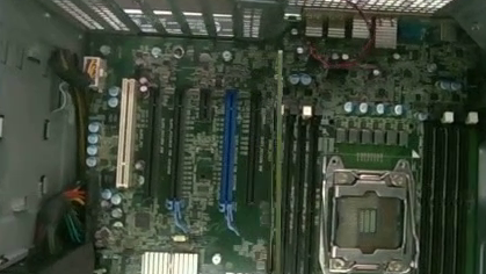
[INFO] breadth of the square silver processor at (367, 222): 7.8 centimetres
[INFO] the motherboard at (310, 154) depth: 37.1 centimetres
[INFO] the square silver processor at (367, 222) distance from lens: 36.9 centimetres
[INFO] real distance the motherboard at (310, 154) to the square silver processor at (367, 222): 7.1 centimetres
